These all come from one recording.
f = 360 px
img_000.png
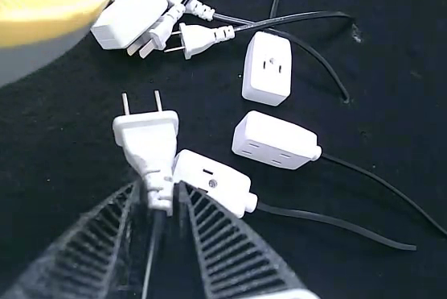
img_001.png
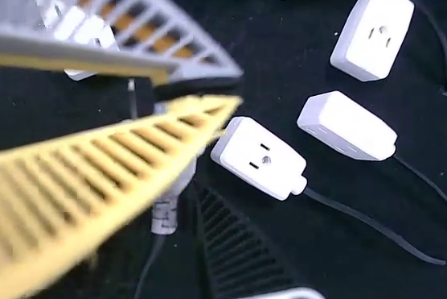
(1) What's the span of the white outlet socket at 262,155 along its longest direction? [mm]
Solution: Around 56 mm, longest side.
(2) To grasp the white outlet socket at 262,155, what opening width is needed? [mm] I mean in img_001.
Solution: My estimate is 29 mm.
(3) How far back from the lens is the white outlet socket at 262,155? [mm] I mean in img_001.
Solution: The depth is 201 mm.
